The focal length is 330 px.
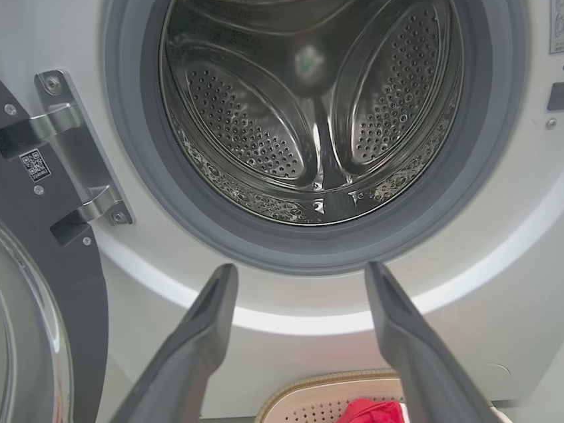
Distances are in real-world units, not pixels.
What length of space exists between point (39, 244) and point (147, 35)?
0.19m

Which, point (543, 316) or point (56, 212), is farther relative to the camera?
point (543, 316)

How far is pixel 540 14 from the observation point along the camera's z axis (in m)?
0.23

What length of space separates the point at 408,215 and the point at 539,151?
0.13 meters

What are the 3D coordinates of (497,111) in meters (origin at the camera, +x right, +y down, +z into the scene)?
(0.184, -0.086, 0.272)

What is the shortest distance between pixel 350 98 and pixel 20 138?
0.50 m

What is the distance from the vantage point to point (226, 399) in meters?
0.46

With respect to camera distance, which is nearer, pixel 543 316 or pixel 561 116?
pixel 561 116

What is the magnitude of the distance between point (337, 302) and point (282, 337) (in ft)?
0.29

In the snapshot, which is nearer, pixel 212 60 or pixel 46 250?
pixel 46 250

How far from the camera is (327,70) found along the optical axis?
0.57 meters

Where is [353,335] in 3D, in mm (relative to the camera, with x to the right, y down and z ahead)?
(93, 162, 409)

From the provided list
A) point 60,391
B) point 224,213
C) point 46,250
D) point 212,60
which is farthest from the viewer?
point 212,60

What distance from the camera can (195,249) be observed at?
37.4 cm

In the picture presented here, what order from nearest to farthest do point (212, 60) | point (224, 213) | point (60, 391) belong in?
1. point (60, 391)
2. point (224, 213)
3. point (212, 60)

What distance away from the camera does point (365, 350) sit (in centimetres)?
41.2

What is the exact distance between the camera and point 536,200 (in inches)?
11.76

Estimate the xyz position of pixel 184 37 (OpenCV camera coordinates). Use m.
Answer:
(-0.164, -0.293, 0.572)

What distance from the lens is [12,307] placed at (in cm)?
20.0

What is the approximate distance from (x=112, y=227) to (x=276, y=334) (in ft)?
0.76

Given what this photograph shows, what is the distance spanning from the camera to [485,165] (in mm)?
298

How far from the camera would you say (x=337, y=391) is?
438mm

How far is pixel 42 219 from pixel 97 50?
5.62 inches
